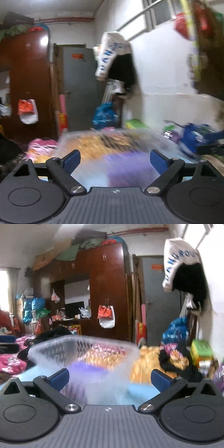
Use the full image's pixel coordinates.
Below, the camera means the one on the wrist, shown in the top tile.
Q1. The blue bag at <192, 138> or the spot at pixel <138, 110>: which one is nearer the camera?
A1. The blue bag at <192, 138>

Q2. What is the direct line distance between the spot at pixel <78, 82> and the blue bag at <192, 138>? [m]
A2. 2.44 m

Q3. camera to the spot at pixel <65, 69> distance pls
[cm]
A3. 247 cm

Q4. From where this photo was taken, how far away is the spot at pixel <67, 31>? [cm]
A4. 255 cm

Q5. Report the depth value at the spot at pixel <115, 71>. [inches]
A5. 53 in

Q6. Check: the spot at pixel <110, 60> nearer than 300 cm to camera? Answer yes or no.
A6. Yes

